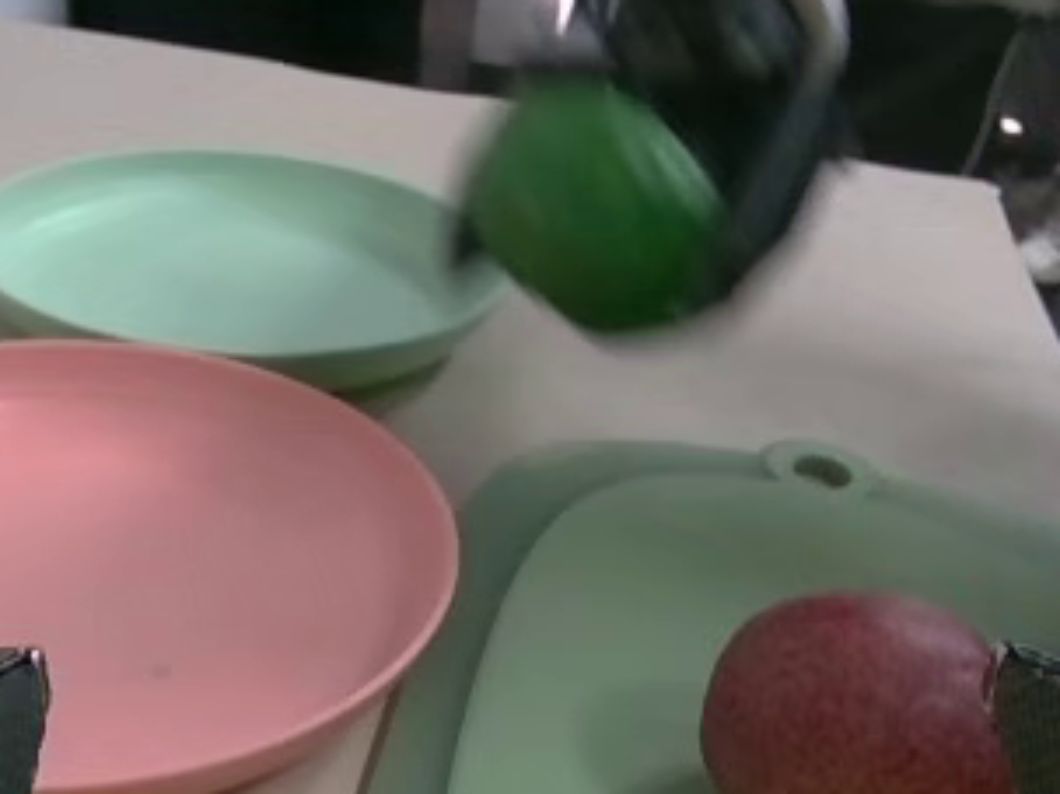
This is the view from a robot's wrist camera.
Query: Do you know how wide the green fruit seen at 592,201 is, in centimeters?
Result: Roughly 6.1 centimeters.
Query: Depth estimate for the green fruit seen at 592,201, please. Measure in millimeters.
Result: About 311 millimeters.
